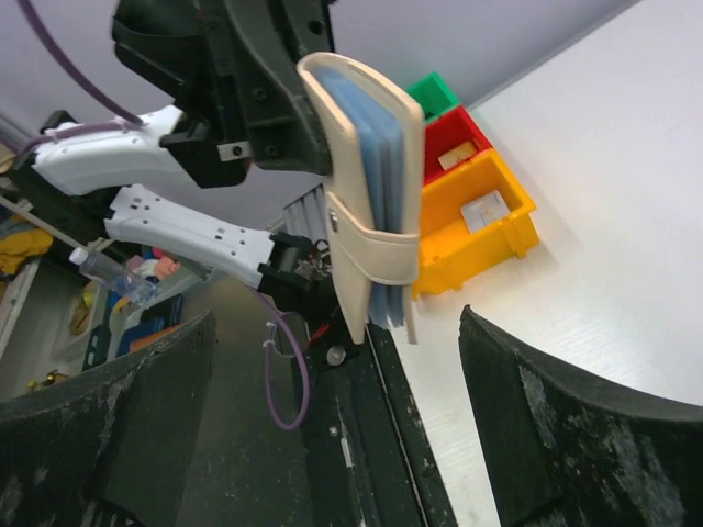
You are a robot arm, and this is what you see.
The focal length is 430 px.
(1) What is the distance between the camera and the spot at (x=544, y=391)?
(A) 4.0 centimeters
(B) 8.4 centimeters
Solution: B
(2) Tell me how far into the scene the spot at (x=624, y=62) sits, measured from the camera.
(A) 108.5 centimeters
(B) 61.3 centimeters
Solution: B
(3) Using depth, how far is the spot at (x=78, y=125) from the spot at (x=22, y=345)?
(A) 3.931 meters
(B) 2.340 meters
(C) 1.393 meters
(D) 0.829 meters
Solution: B
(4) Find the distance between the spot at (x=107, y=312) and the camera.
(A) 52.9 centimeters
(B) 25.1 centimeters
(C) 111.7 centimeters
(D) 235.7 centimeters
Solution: D
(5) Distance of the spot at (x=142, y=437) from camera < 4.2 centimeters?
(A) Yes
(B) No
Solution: B
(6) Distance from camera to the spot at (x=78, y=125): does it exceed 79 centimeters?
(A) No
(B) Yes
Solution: A
